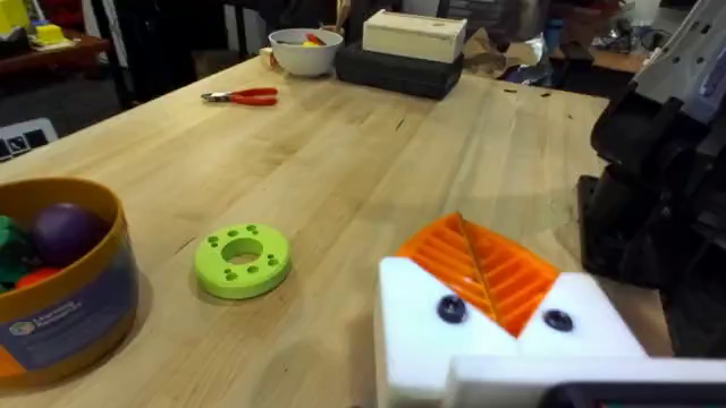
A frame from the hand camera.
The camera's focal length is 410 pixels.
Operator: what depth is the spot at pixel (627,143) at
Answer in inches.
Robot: 14.9
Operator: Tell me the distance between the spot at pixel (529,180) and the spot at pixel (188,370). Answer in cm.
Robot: 46.3
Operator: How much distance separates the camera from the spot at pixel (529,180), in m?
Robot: 0.559
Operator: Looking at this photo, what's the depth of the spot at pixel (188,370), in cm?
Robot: 30.8
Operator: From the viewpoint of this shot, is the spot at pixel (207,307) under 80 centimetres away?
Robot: yes
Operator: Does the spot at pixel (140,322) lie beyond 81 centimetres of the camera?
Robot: no
